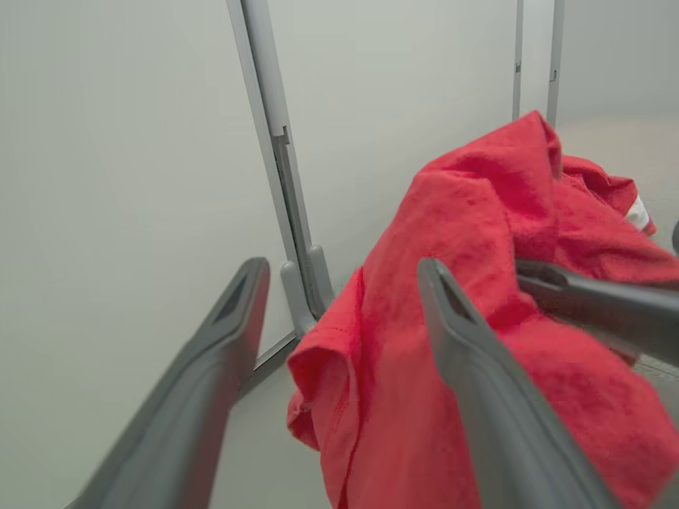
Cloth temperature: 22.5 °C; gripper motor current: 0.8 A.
Is the point at <630, 37> at less than 2 metres from the camera? Write 1 for yes and 0 for no. Answer: 1
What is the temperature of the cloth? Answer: 22.5 °C
Guess how far the fabric @ <545, 207> is from the lens. Answer: 0.13 metres
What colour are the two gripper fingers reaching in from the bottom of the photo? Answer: Dark grey
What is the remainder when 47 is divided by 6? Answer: The remainder is 5, because 6 times 7 is 42 and 47 minus 42 is 5.
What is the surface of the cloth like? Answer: Wrinkled and folded
Which is closer to the camera if you compare the point at <171, 144> and the point at <377, 426>? Answer: the point at <377, 426>
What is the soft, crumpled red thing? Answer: It is a piece of red fabric.
